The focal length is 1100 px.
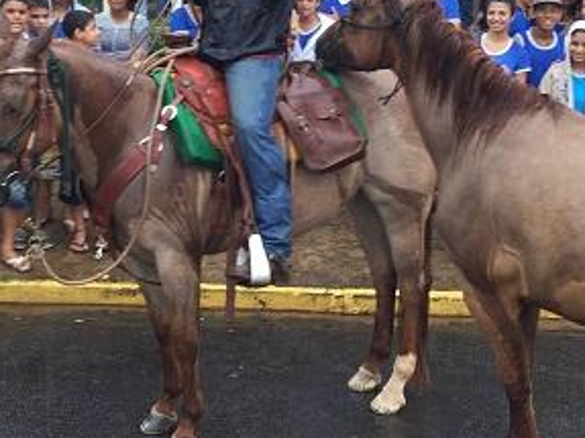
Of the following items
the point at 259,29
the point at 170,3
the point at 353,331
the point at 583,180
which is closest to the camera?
the point at 583,180

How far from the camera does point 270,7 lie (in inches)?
199

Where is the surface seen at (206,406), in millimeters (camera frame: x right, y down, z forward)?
(-429, 931, 5625)

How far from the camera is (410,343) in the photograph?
5.63 metres

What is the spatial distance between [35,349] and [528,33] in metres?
3.96

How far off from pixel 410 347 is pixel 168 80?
1837mm

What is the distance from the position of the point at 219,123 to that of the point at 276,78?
35 centimetres

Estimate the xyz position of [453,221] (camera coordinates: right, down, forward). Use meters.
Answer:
(0.67, 0.01, 4.63)

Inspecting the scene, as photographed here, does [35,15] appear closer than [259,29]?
No

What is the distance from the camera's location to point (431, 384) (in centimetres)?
593

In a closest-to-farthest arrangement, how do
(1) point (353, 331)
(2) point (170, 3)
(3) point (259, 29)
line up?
(3) point (259, 29) < (1) point (353, 331) < (2) point (170, 3)

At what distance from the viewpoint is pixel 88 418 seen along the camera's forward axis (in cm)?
548

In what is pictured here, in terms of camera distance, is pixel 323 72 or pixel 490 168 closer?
pixel 490 168

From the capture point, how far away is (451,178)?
468 cm

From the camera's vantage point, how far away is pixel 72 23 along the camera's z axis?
22.8 feet

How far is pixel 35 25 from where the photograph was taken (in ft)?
22.2

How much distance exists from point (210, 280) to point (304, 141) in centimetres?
226

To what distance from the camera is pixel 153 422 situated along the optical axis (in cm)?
529

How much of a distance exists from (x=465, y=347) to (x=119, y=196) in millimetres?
2551

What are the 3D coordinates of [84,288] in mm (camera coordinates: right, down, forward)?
(-1319, 434, 7057)

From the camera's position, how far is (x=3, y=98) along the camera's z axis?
437 centimetres

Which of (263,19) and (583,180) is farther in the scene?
(263,19)

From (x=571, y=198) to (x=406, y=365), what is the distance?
1685mm
